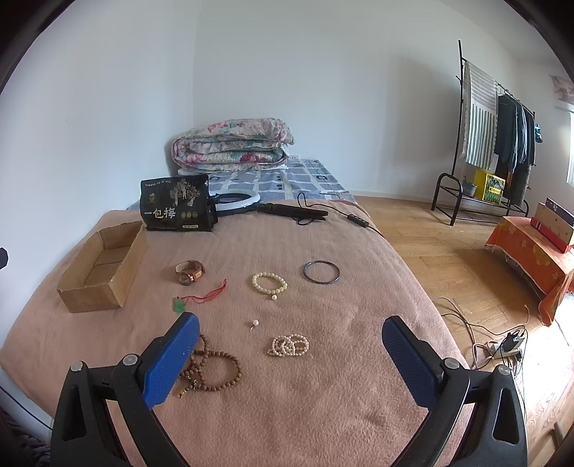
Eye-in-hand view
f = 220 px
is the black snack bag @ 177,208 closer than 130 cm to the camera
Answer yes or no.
yes
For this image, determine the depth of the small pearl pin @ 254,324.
31.2 cm
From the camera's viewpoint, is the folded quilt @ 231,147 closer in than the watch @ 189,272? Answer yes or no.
no
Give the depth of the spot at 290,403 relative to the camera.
21.2 cm
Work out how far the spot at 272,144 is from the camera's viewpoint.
117.8 cm
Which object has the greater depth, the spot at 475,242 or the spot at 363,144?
the spot at 363,144
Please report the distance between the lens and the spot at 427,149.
161.2 cm
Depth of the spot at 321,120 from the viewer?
152.3 cm
